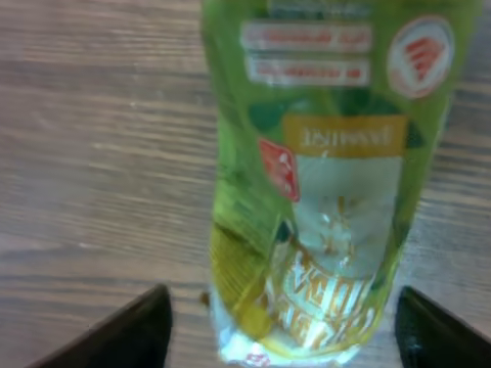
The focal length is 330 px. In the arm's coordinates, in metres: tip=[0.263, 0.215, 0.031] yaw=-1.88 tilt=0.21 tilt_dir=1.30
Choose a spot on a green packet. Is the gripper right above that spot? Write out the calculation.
Green packet: at (337, 70)
Going straight down, the gripper lands at: (281, 304)
Error right in the image ≈ 0.012 m
Error up in the image ≈ 0.065 m
Image right, in the arm's axes = (cos(yaw), sin(yaw)) = (cos(-1.88), sin(-1.88)) = (-0.304, -0.953)
Image up, in the arm's axes = (-sin(yaw), cos(yaw)) = (0.953, -0.304)
Move = error right * image right + error up * image up = 0.012 * (-0.304, -0.953) + 0.065 * (0.953, -0.304) = (0.058, -0.031) m
Goal = tip + move = (0.263, 0.215) + (0.058, -0.031) = (0.321, 0.184) m
Length of the move = sqrt(0.058^2 + (-0.031)^2) = 0.066 m
Lined up (within 0.02 m)? 0.066 >= 0.02, so no
